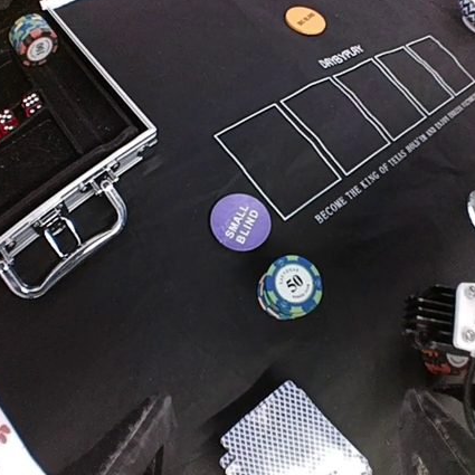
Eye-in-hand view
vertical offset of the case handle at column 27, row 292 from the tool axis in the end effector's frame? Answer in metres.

The TCP, moving up or down in gripper coordinates to center on the case handle at column 27, row 292, needs to go 0.051 m down.

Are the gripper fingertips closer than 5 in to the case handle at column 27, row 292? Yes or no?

no

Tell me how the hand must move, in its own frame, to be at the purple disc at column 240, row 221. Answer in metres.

Move the gripper 0.036 m to the left, 0.039 m down and 0.199 m forward.

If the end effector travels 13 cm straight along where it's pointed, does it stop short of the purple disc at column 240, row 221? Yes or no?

yes

